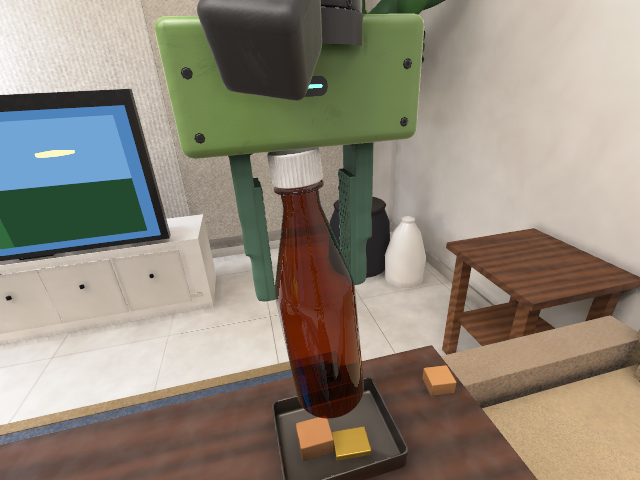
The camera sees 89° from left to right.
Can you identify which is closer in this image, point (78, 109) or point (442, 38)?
point (78, 109)

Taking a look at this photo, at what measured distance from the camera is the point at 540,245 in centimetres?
140.2

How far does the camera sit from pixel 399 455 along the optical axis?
1.497 ft

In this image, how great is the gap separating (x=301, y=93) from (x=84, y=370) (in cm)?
214.3

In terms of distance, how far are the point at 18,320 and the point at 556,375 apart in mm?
2553

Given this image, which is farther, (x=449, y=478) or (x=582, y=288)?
(x=582, y=288)

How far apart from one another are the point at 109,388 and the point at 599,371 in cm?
196.1

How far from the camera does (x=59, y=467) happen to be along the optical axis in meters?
0.496

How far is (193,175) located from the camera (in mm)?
2425

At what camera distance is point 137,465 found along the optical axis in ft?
1.620

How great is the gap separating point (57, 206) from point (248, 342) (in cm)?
121.7

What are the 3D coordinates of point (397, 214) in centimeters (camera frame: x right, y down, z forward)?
(71.0, -23.4, 297.6)

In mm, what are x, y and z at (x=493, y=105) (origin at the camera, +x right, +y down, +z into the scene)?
(905, -702, 1695)

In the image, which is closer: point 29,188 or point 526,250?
point 526,250

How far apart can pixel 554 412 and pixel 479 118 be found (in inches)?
60.16

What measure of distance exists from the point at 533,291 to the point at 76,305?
7.561ft

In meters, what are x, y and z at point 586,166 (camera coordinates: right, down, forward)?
(1.051, -0.290, 1.282)

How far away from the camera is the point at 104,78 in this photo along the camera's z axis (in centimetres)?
205.3

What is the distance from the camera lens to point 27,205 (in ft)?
5.364

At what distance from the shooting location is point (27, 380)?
5.413 ft

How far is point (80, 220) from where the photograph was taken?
1723 mm

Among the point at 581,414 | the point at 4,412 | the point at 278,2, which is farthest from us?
the point at 4,412

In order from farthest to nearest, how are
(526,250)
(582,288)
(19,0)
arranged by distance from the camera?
(19,0) > (526,250) > (582,288)
